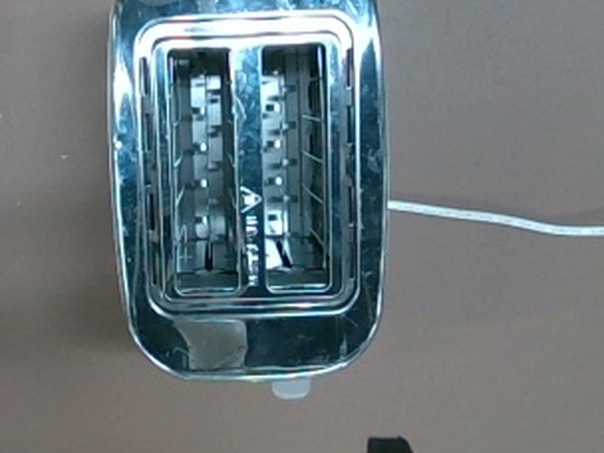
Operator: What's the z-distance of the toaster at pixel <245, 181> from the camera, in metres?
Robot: About 0.43 metres from the camera.
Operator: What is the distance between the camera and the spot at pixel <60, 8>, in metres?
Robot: The spot at pixel <60, 8> sits about 0.57 metres away.
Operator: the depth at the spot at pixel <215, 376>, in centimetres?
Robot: Looks like 45 centimetres.
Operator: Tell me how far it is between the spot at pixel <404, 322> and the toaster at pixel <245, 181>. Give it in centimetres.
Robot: approx 26 centimetres
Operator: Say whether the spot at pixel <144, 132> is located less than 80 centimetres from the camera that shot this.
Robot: yes
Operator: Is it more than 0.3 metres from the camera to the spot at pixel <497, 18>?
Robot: yes
